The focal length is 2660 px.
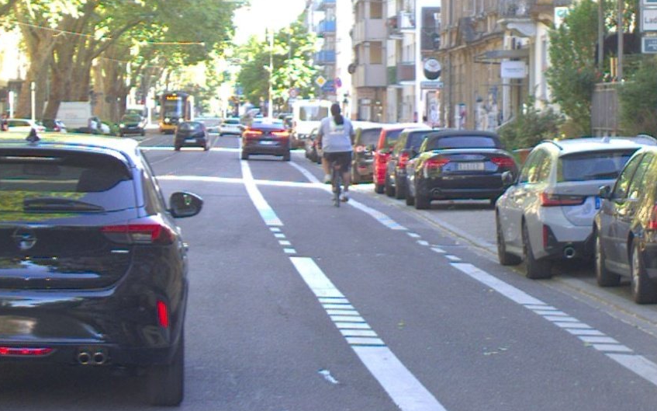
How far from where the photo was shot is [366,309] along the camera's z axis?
22279 millimetres

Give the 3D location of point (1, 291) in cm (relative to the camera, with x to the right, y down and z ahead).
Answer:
(-162, 43, 1319)

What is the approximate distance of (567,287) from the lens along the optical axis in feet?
88.0

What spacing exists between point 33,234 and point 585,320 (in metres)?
9.33

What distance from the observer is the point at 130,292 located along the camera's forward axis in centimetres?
1337

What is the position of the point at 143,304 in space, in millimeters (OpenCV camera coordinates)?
(-915, 487, 13111)

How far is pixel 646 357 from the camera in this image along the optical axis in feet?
61.1

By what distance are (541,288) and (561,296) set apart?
1.18 m

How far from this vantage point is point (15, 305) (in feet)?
43.1

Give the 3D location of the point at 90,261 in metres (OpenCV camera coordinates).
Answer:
(-1.19, 0.28, 13.23)

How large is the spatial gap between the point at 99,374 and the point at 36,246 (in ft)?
3.72

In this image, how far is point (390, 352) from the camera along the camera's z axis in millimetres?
18261

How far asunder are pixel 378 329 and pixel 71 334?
7147 millimetres

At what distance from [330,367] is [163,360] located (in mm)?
3826

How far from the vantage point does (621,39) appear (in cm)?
5990

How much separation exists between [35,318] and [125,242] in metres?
0.59

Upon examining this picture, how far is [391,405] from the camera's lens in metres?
14.8

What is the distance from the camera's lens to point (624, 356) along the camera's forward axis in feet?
61.1
